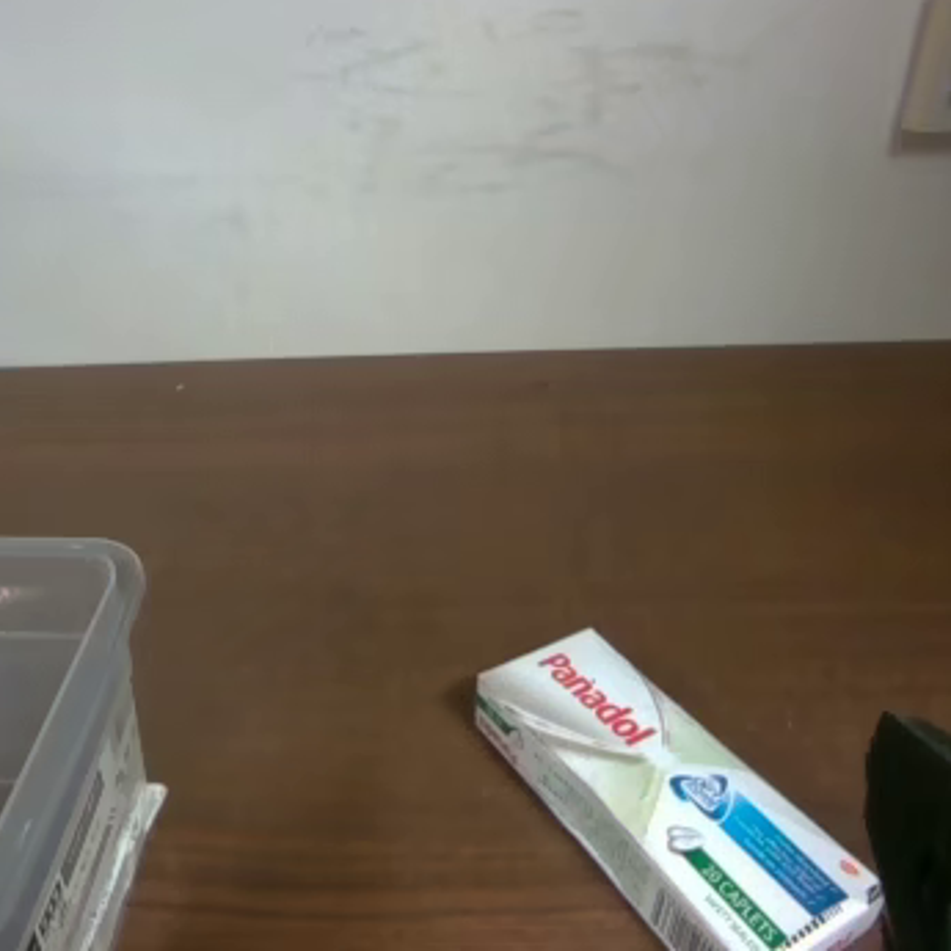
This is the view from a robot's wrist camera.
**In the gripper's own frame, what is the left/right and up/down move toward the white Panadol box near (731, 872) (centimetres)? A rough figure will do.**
It's 10 centimetres right and 13 centimetres down in the gripper's frame.

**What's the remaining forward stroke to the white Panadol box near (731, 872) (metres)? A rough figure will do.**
0.10 metres more.

